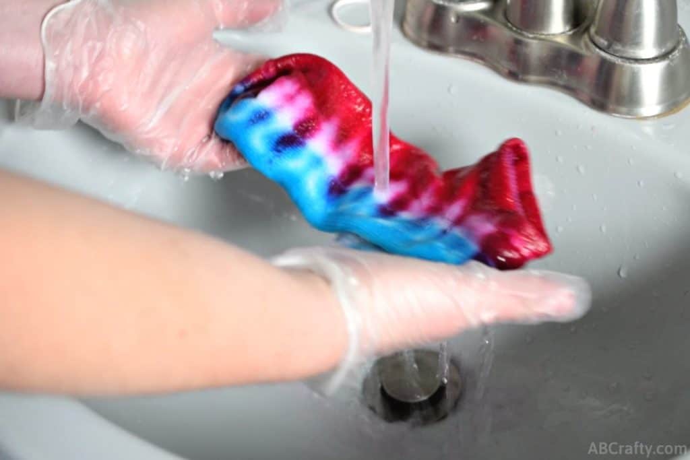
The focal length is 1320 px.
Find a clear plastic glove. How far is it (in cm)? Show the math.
Location: (430, 297)
Opposite edges: (273, 261), (587, 300)
Apparent size = √((587 − 273)² + (300 − 261)²) = 316 px
Physical size ≈ 17.2 cm
Distance = focal length × physical size ÷ apparent size = 1320 × 17.2 ÷ 316 = 71.8 cm
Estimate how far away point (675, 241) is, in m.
0.804
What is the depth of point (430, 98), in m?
0.904
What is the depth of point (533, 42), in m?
0.827
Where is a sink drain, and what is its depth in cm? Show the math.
Location: (412, 388)
Opposite edges: (362, 388), (461, 387)
Apparent size = √((461 − 362)² + (388 − 387)²) = 99 px
Physical size ≈ 6.5 cm
Distance = focal length × physical size ÷ apparent size = 1320 × 6.5 ÷ 99 = 86.7 cm
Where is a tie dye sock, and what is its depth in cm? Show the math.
Location: (339, 170)
Opposite edges: (229, 98), (546, 253)
Apparent size = √((546 − 229)² + (253 − 98)²) = 353 px
Physical size ≈ 22.2 cm
Distance = focal length × physical size ÷ apparent size = 1320 × 22.2 ÷ 353 = 83.0 cm
